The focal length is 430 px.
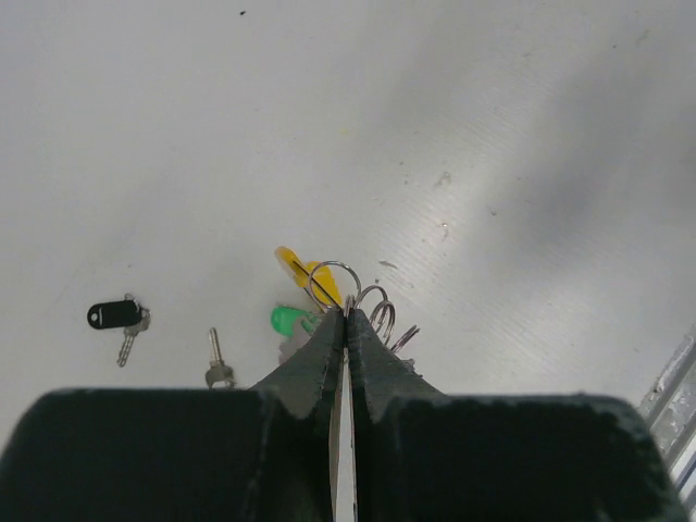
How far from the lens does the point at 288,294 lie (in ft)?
1.16

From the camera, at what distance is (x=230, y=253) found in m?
0.36

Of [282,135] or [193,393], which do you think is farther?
[282,135]

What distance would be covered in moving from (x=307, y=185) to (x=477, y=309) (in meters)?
0.17

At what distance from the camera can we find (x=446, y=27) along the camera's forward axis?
36.5 centimetres

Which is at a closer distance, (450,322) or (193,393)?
(193,393)

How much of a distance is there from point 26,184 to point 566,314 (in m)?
0.47

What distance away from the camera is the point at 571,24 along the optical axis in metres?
0.36

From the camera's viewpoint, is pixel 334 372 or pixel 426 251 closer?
pixel 334 372

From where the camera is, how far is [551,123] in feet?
1.17

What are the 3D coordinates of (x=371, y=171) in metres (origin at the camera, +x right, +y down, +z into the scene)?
(0.019, -0.079, 0.359)

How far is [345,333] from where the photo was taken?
0.12 m

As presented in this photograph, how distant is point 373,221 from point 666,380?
271 mm

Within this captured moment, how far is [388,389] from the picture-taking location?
0.258 feet

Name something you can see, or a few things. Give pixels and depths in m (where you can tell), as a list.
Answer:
- green tag [288,318]: 0.345 m
- black-tagged key [114,313]: 0.352 m
- yellow tag [291,264]: 0.355 m
- keyring [332,283]

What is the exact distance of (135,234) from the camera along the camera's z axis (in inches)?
14.22

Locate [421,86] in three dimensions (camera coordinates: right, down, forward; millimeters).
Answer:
(62, -153, 362)

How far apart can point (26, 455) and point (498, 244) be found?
1.162 ft
